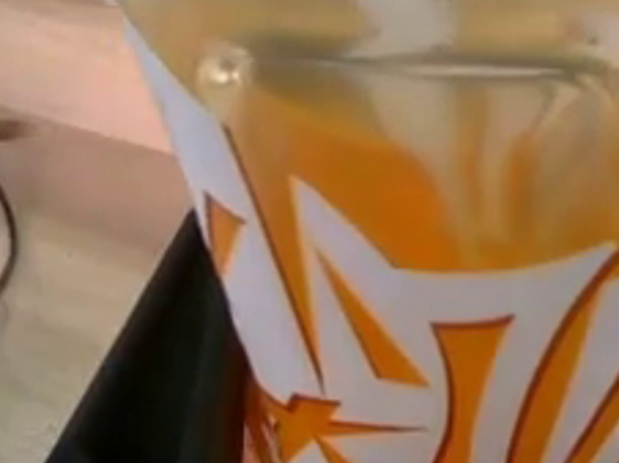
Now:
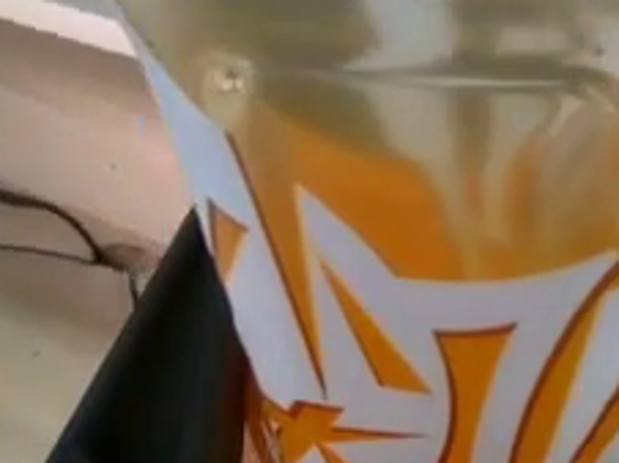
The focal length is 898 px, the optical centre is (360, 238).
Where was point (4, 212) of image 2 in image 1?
out of view
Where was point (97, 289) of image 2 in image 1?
out of view
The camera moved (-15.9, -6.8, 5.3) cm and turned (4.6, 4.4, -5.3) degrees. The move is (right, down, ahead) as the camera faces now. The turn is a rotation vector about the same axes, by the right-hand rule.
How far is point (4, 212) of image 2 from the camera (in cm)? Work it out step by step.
Match in image 1: out of view, so can't triangulate
Estimated depth ≈ 63.0 cm
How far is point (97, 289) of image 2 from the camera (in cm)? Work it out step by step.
Match in image 1: out of view, so can't triangulate
Estimated depth ≈ 55.2 cm
